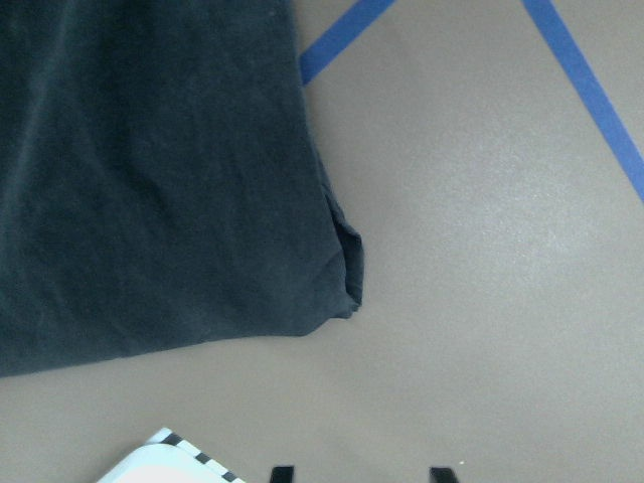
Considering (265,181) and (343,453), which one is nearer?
(265,181)

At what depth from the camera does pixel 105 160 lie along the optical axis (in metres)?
0.188

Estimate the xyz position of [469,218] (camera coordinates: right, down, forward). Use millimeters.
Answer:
(68, -10, 218)

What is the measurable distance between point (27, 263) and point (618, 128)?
0.267 m

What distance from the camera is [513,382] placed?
25.2 cm

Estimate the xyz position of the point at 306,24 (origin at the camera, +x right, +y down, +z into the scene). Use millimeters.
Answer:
(-7, -85, 184)

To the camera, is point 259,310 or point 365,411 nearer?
point 259,310

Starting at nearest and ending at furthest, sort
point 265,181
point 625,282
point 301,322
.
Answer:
point 265,181
point 301,322
point 625,282

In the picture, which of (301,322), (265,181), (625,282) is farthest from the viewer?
(625,282)

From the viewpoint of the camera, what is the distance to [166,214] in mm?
198

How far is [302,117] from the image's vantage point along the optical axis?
0.622ft

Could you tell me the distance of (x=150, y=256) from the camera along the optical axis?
200 mm

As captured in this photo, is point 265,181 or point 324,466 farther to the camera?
point 324,466

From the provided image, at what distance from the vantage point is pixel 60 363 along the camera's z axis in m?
0.211

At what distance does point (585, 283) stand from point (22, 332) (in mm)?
267

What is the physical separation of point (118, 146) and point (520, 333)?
0.212 m

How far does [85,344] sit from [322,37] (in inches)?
6.59

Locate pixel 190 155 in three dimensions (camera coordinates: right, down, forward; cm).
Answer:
(-5.4, -3.5, 19.1)

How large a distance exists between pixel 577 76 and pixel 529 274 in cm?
9.3

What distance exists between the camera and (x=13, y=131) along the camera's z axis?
0.589ft

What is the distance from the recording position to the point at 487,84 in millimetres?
200

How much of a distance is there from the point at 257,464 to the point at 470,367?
0.408 feet

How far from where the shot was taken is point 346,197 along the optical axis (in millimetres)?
208
